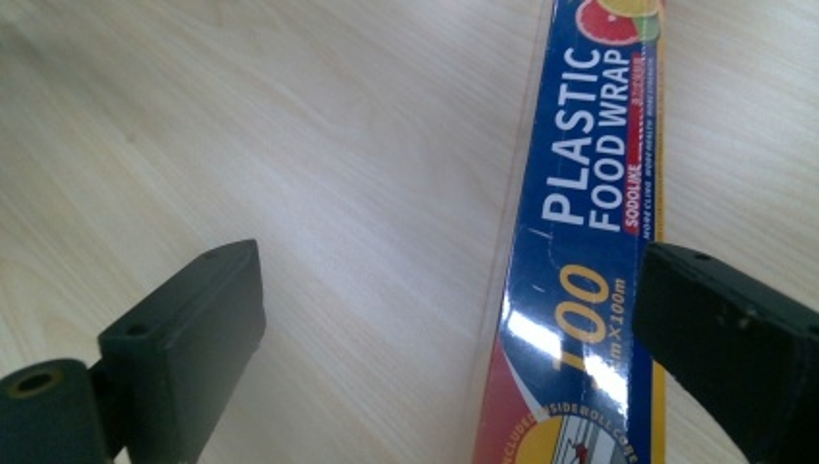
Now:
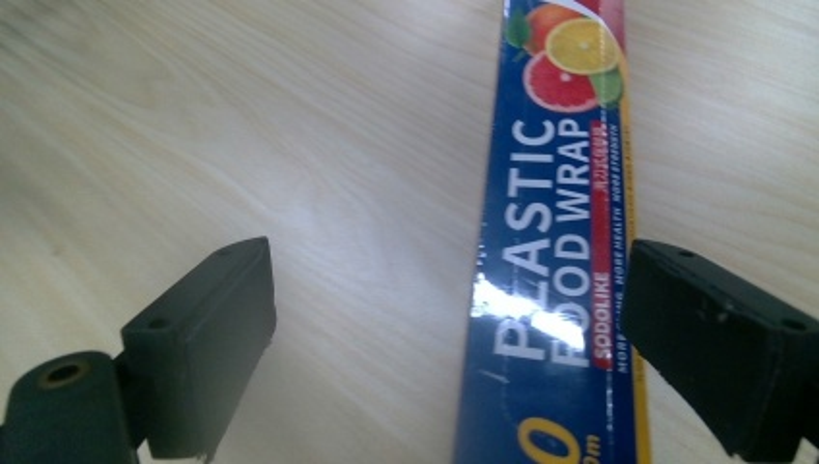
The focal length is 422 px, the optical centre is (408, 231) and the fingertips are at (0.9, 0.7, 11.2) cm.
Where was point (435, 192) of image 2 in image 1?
[480, 121]
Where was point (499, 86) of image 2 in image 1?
[555, 20]
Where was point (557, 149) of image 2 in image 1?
[601, 72]
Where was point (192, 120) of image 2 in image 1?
[259, 41]
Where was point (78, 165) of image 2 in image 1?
[150, 67]
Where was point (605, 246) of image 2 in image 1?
[638, 145]
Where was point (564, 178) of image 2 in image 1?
[607, 94]
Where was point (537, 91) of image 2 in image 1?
[587, 27]
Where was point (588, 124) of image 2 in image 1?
[629, 55]
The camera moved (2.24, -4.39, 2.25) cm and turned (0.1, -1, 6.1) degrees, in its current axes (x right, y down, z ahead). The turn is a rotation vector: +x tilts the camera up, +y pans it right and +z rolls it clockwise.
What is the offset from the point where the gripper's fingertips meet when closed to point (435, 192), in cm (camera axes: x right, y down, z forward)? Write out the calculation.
Same point in image 1: (480, 121)
Lens distortion: small
Without the rotation = (480, 121) rotated by (-0.1, 1, -6.1) degrees = (475, 114)
Disparity in y = 114 - 192 = -78 px
Pixels from centre = 114 - 231 = -117 px
Depth = (focal length * move down - pixels from centre * move ahead) / disparity = (422 * (-4.39) - (-117) * 2.25) / (-78) = (-1852.58 - (-263.25)) / (-78) = -1589.33 / (-78) = 20.4 cm
Right of the camera = (x - centre x) * depth / focal length = (435 - 408) * 20.4 / 422 = 1.3 cm
Down from the camera = (y - centre y) * depth / focal length = (192 - 231) * 20.4 / 422 = -1.9 cm
Offset = (right, down, depth) - fingertips = (1.3, -1.9, 20.4) - (0.9, 0.7, 11.2) = (0.4, -2.6, 9.2) cm
Would closing now pinch that exact spot? no
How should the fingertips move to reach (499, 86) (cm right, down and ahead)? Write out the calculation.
Same point in image 1: (555, 20)
Lens distortion: small
Without the rotation = (555, 20) rotated by (-0.1, 1, -6.1) degrees = (540, 5)
Disparity in y = 5 - 86 = -81 px
Pixels from centre = 5 - 231 = -226 px
Depth = (focal length * move down - pixels from centre * move ahead) / disparity = (422 * (-4.39) - (-226) * 2.25) / (-81) = (-1852.58 - (-508.5)) / (-81) = -1344.08 / (-81) = 16.6 cm
Right of the camera = (x - centre x) * depth / focal length = (499 - 408) * 16.6 / 422 = 3.6 cm
Down from the camera = (y - centre y) * depth / focal length = (86 - 231) * 16.6 / 422 = -5.7 cm
Offset = (right, down, depth) - fingertips = (3.6, -5.7, 16.6) - (0.9, 0.7, 11.2) = (2.7, -6.4, 5.4) cm
Would closing now pinch that exact spot? no
